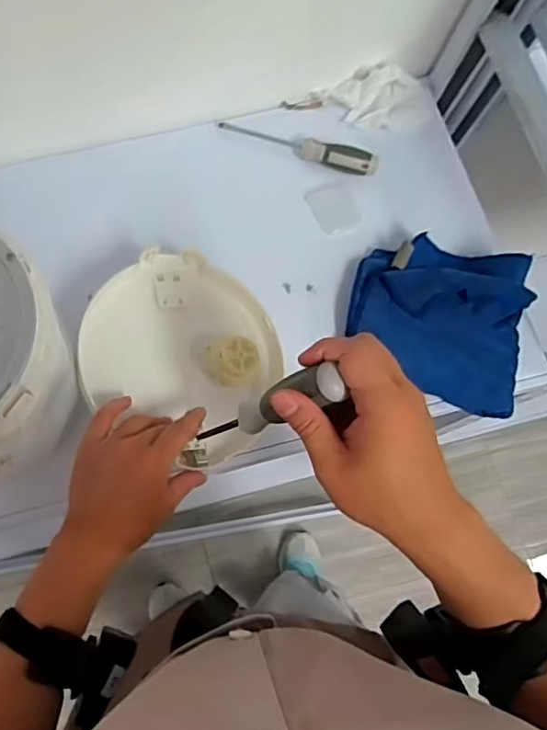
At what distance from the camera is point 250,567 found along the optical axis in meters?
1.503

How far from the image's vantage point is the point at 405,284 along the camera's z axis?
64.1 cm

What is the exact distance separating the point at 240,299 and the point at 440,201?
286 mm

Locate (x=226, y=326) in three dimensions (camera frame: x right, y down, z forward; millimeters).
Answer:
(-55, -39, 616)

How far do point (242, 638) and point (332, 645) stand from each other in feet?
0.194

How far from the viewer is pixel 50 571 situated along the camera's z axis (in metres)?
0.404

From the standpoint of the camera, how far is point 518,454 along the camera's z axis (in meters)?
1.710

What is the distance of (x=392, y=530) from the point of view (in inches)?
14.06

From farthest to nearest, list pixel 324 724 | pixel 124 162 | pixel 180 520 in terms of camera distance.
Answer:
pixel 180 520
pixel 124 162
pixel 324 724

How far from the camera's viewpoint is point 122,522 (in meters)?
0.437

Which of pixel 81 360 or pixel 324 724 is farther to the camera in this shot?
pixel 81 360

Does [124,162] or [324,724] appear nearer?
[324,724]

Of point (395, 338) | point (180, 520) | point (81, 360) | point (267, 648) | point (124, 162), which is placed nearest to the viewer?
point (267, 648)

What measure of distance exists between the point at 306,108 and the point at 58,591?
623 millimetres

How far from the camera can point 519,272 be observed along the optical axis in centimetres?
65.7

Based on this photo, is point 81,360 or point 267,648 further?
point 81,360

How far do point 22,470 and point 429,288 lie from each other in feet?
1.475

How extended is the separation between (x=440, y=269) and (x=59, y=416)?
0.421 meters

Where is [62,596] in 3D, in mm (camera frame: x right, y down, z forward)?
(-160, 175, 398)

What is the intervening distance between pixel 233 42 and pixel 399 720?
0.787 meters

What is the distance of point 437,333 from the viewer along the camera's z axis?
2.061 ft

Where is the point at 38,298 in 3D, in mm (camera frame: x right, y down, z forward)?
(-176, -49, 405)

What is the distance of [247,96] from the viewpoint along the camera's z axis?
788mm
